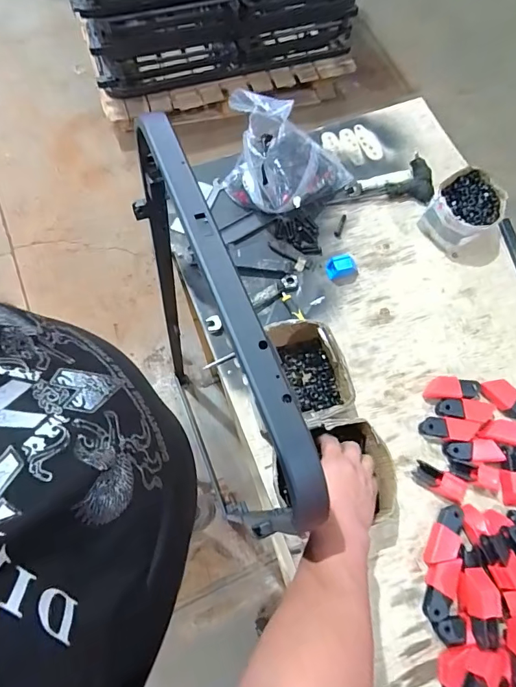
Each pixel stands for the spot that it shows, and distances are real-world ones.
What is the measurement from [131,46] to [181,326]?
1.083 m

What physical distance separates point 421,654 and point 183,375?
1021 mm

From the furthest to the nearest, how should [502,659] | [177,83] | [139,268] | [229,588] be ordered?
[177,83]
[139,268]
[229,588]
[502,659]

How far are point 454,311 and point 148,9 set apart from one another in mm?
1524

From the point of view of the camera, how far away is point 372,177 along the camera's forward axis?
82.4 centimetres

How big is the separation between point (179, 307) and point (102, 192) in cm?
70.3

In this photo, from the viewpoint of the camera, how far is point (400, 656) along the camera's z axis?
0.573 meters

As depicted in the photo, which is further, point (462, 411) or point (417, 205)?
point (417, 205)

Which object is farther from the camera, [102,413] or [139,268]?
[139,268]

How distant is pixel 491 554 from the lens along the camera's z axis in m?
0.599

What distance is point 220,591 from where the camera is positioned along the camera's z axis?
1.255 m

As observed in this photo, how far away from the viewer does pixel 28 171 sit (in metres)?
1.768

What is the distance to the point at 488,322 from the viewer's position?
74.6 cm

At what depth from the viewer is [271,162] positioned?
0.726 meters

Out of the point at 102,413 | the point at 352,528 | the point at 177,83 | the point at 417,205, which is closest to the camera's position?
the point at 102,413

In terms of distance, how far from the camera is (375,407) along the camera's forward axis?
0.680m

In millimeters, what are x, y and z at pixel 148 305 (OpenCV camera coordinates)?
(-404, -141, 1520)

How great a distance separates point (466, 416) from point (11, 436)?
2.105ft

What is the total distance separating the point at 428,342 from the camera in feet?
2.375

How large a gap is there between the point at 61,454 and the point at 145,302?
1.331 meters

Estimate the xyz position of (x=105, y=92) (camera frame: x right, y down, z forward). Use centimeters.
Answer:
(-60.9, -100.8, 164.4)

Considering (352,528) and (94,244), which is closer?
(352,528)

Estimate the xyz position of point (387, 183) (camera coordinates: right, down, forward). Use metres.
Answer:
(0.258, -0.319, 0.819)
